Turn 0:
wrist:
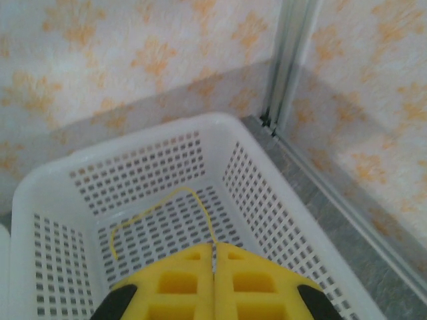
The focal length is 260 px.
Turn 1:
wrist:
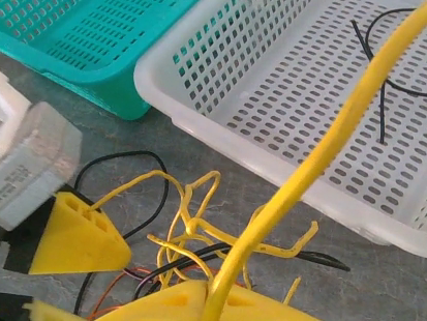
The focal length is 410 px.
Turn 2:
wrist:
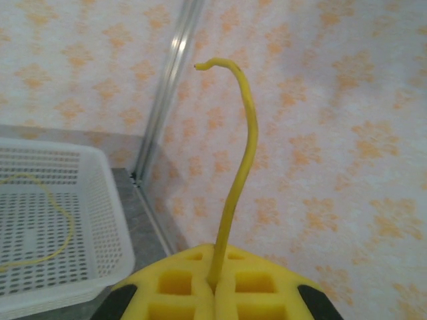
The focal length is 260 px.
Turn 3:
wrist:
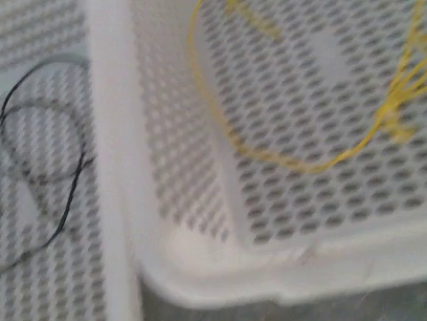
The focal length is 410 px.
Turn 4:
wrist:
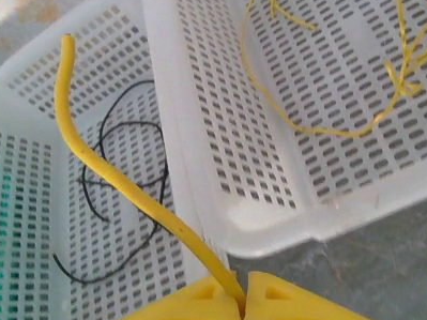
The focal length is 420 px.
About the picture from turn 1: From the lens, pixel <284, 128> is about 386 mm away.
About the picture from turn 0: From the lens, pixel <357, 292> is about 215 mm away.
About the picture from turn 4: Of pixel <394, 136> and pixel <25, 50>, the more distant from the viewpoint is pixel <25, 50>.
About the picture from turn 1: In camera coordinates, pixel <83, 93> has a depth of 418 mm.
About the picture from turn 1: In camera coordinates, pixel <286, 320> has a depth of 73 mm.
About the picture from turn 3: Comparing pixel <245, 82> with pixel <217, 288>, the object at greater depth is pixel <245, 82>.
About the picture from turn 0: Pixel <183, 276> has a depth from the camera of 72 mm.
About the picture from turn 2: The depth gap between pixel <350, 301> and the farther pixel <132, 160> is 434 mm.
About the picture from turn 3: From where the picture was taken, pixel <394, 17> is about 320 mm away.
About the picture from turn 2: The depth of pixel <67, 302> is 384 mm.
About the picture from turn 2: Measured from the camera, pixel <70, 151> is 568 mm away.
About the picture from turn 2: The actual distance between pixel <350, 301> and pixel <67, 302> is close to 400 mm.
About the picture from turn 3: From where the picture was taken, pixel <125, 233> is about 192 mm away.
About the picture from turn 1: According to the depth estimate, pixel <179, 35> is 329 mm from the camera.
